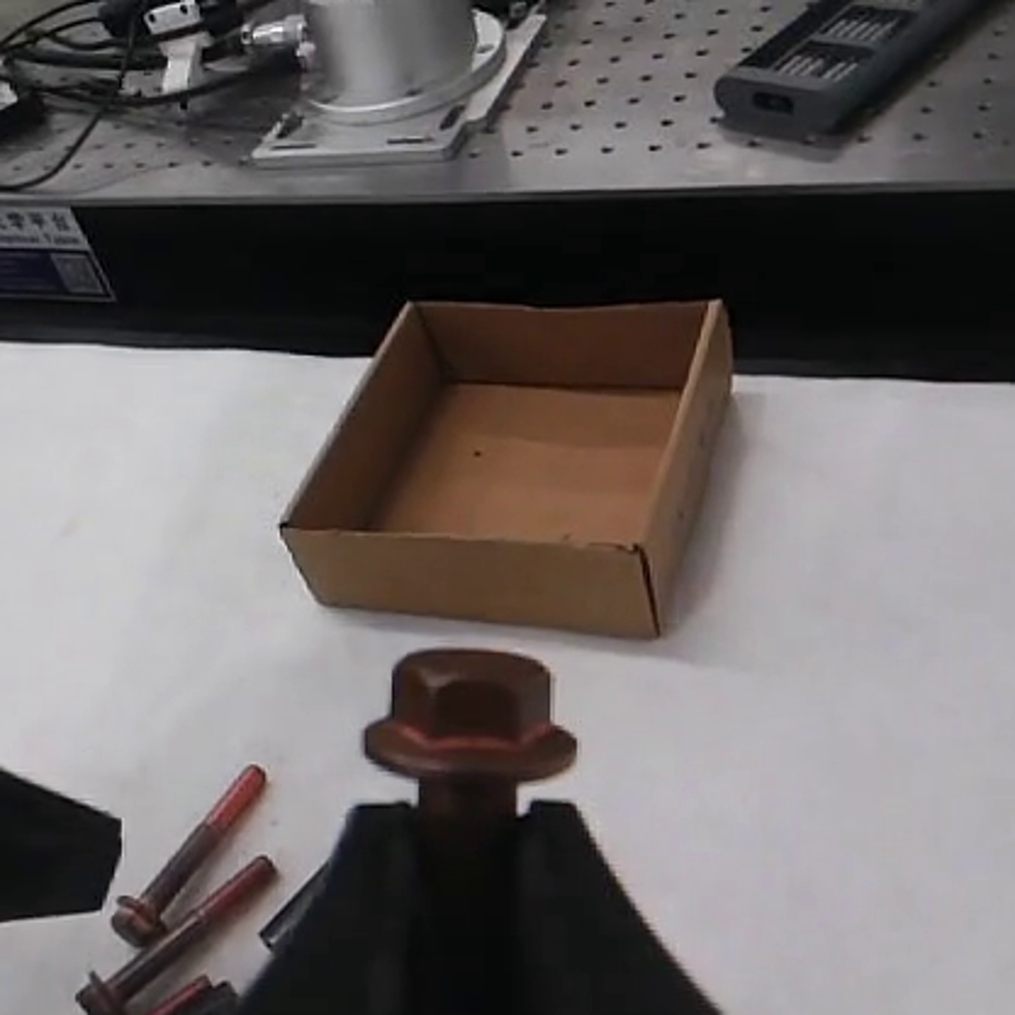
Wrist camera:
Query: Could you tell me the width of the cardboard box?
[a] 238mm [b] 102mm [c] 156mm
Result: [c] 156mm
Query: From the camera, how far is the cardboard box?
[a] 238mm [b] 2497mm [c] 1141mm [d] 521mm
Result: [d] 521mm
